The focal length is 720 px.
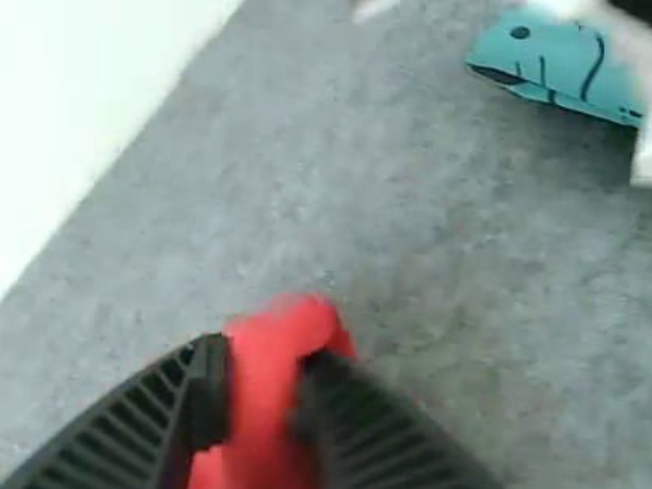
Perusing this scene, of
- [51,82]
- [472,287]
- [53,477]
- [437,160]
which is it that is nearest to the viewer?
[53,477]

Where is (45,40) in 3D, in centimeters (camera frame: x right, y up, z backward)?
(-18.0, 13.1, -44.8)

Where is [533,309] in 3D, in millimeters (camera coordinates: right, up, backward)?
(97, -31, -349)

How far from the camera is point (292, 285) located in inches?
15.84

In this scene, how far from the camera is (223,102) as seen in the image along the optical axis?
0.497 meters

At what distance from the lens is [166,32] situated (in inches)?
20.28

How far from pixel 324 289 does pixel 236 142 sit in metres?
0.135

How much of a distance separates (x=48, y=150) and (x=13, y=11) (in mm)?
94

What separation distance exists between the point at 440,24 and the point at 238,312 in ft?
0.729

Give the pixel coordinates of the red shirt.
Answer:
[270, 357]

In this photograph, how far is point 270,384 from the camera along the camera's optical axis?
12.5 cm

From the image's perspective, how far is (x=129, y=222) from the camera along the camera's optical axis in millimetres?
473

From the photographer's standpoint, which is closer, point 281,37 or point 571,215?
point 571,215

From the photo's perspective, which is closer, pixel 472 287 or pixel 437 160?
pixel 472 287

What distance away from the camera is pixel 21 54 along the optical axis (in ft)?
1.444

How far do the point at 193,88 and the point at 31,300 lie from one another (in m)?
0.188

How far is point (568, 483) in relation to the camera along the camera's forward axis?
308mm

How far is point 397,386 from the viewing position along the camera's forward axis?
0.353m
